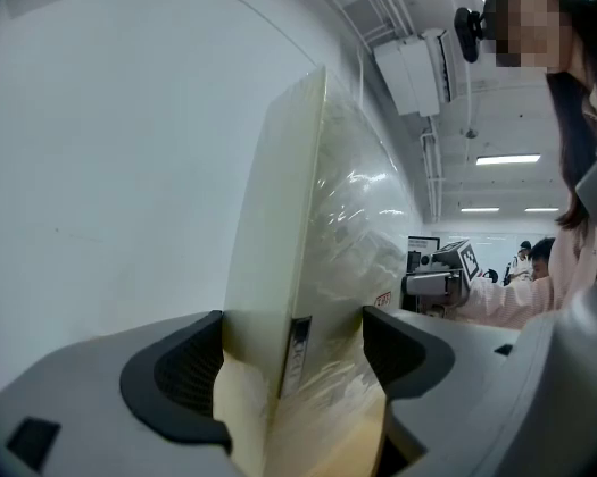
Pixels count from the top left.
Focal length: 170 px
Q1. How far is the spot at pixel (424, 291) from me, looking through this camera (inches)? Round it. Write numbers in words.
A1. eight inches

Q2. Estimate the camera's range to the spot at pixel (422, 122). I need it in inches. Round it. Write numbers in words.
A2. eighty-seven inches

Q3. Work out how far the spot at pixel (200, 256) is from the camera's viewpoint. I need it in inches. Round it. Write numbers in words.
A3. eighteen inches

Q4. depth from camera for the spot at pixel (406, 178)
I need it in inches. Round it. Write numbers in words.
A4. one hundred nine inches

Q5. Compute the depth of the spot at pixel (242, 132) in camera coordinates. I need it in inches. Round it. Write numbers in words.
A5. twenty inches

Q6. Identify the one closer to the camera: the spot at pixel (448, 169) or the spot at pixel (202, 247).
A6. the spot at pixel (202, 247)

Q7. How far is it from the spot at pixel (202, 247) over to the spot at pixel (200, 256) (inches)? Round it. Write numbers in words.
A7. one inch

